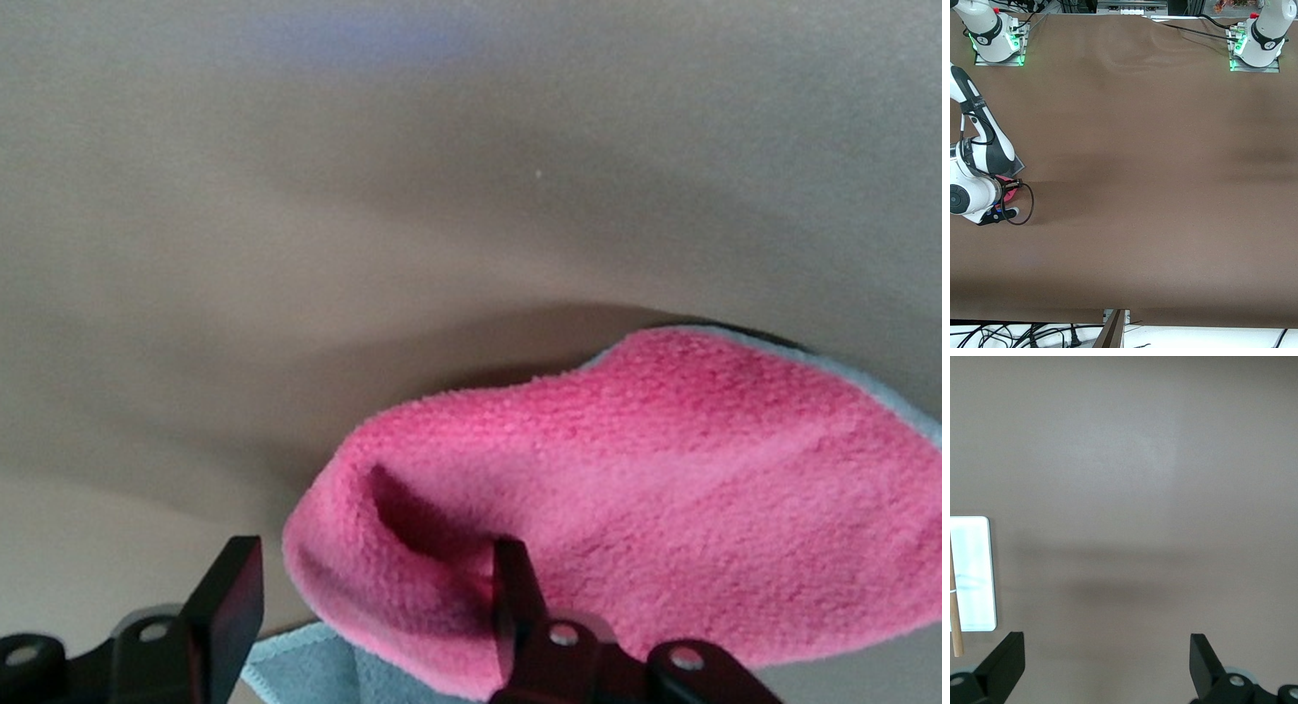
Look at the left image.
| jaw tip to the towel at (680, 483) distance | 7 cm. |
